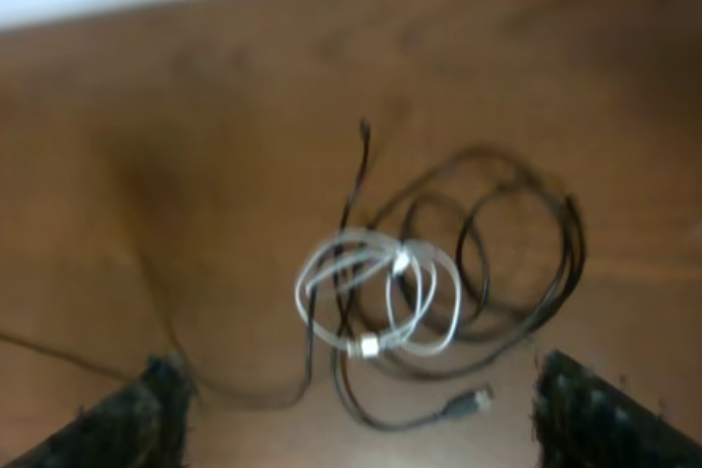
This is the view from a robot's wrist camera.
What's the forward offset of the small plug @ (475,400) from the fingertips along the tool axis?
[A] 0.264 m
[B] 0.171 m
A
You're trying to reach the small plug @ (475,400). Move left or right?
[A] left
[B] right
B
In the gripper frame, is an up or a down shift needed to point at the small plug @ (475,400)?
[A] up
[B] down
B
